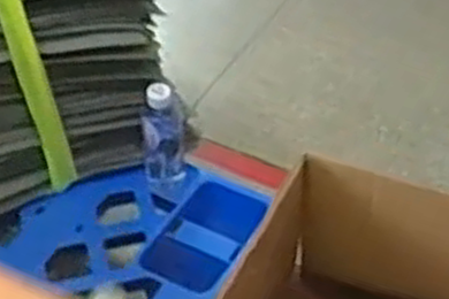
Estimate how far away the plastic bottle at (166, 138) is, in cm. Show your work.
Opposite edges: (163, 82), (163, 183)
True size ≈ 14.3 cm
Size in the image = 183 − 82 = 101 px
Focal length ≈ 880 px
Depth = focal length × true size / size in the image = 880 × 14.3 / 101 = 124.6 cm
